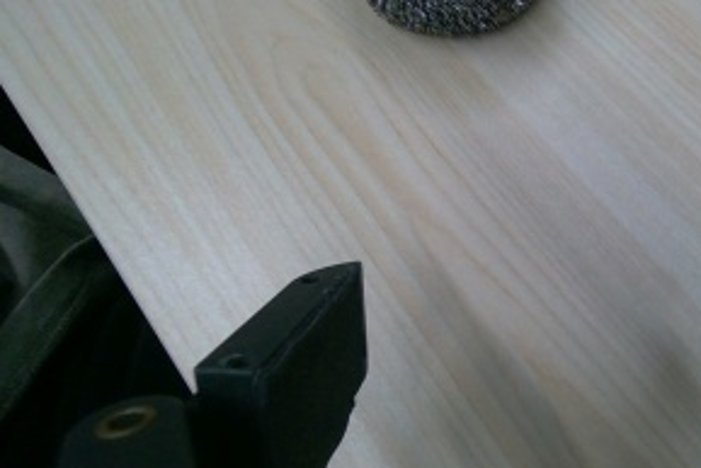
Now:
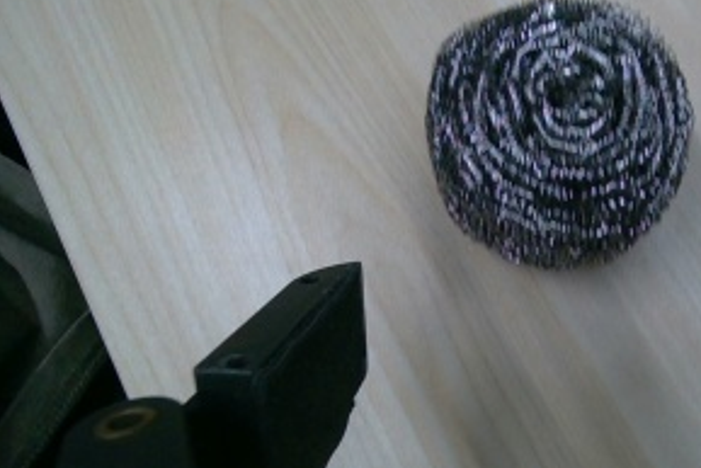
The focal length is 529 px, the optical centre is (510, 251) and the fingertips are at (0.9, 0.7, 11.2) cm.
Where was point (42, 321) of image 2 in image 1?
[16, 274]
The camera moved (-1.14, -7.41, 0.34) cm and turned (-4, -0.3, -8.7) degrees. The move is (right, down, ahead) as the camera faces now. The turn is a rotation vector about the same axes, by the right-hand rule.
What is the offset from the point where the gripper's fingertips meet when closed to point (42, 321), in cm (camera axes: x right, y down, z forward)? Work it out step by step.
Same point in image 1: (16, 274)
Lens distortion: small
With the camera's turn undone = (16, 274) rotated by (4, 0.3, 8.7) degrees = (24, 162)
Disparity in y = 162 - 321 = -159 px
Pixels from centre = 162 - 251 = -89 px
Depth = (focal length * move down - pixels from centre * move ahead) / disparity = (529 * (-7.41) - (-89) * 0.34) / (-159) = (-3919.89 - (-30.26)) / (-159) = -3889.63 / (-159) = 24.5 cm
Right of the camera: about -21.9 cm
Down from the camera: about 3.3 cm
From the fingertips = (right, down, depth) - fingertips = (-21.9, 3.3, 24.5) - (0.9, 0.7, 11.2) = (-22.8, 2.6, 13.3) cm
If I closed now, would that point be between the fingertips? no
